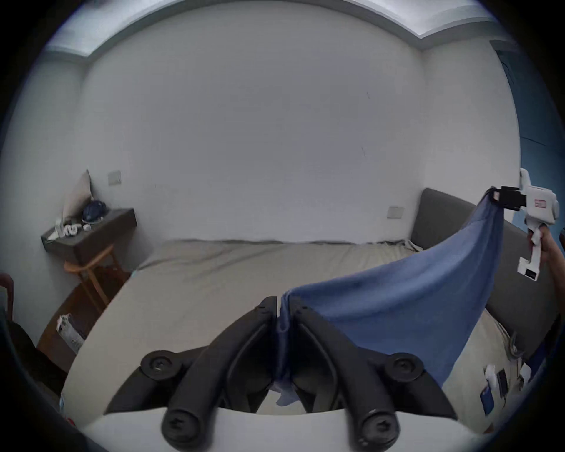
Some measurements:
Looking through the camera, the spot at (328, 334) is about 68 mm away.
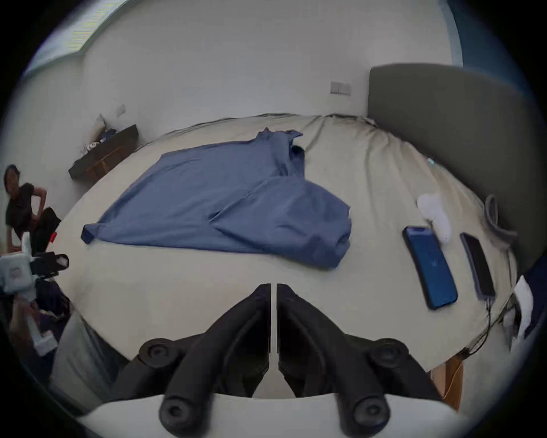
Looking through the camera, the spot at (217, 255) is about 224 mm away.
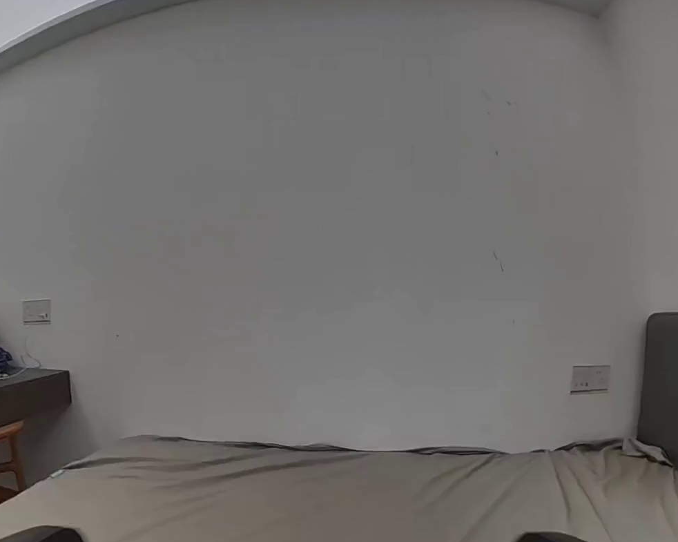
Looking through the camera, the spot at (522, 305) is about 1269 mm away.
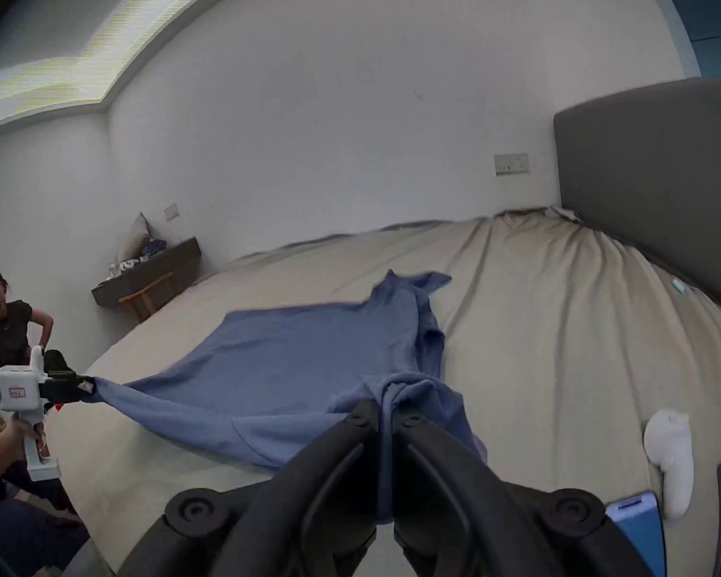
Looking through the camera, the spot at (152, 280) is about 1301 mm away.
